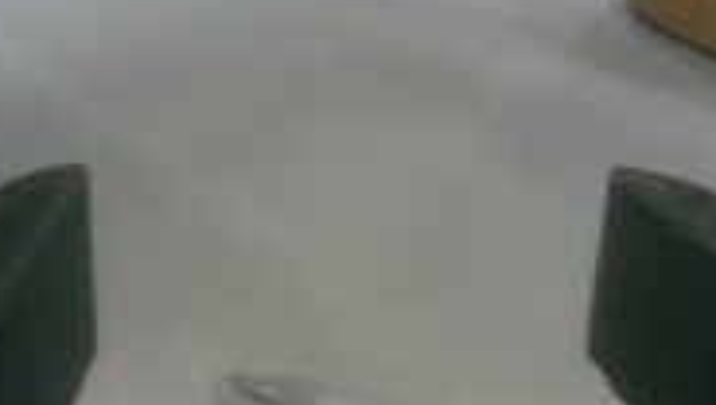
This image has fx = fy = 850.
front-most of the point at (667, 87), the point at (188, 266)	point at (188, 266)
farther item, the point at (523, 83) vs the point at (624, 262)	point at (523, 83)
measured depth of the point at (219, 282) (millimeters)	217
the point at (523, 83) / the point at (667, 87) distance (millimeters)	41
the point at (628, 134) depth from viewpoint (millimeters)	247
